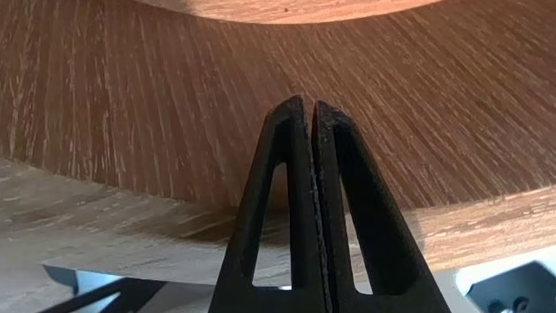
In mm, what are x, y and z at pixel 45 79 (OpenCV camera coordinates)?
(-49, -16, 119)

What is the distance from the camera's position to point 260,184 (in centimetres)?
10.8

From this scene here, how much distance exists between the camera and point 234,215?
4.33 inches

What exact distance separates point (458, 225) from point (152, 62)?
0.287 ft

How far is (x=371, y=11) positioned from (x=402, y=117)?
6.6cm

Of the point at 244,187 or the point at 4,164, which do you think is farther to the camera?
the point at 244,187

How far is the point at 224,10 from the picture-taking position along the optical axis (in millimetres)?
193

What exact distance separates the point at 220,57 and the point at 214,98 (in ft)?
0.089

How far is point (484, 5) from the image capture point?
0.208 metres

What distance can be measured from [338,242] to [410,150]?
0.064 m

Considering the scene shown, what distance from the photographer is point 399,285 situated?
9.0 centimetres

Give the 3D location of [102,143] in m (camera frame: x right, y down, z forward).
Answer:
(-0.034, -0.003, 0.111)

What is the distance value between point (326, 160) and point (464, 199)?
4.3 centimetres

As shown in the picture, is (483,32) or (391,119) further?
(483,32)

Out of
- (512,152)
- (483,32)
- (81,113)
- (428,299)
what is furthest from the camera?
(483,32)

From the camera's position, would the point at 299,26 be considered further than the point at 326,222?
Yes

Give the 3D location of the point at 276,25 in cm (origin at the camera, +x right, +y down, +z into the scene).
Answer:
(-0.1, -4.6, 20.1)

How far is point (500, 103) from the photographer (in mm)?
164

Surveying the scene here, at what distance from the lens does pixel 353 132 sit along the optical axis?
11.8 centimetres

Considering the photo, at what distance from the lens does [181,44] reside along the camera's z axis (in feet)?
0.554

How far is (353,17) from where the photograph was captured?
210mm

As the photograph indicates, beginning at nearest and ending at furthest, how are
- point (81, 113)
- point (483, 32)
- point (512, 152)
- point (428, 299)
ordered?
point (428, 299), point (81, 113), point (512, 152), point (483, 32)

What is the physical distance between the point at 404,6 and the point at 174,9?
0.280ft
